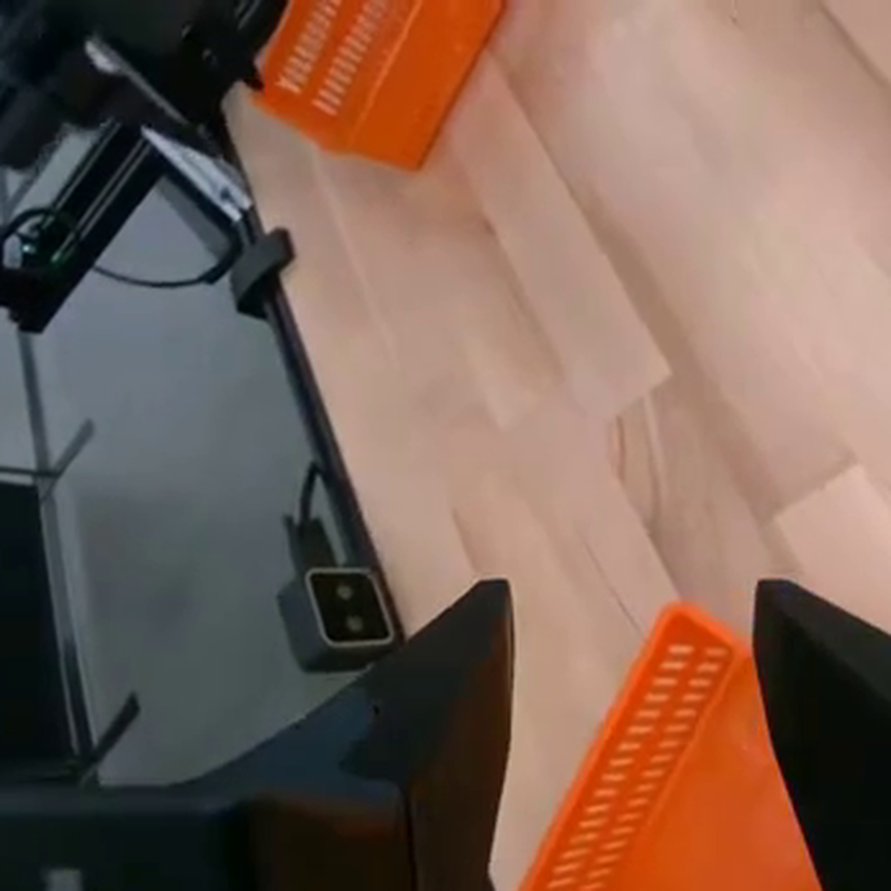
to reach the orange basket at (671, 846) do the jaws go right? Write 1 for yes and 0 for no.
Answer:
1
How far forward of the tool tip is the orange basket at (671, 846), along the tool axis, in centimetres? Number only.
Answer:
16.9
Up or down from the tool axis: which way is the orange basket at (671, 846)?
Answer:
down
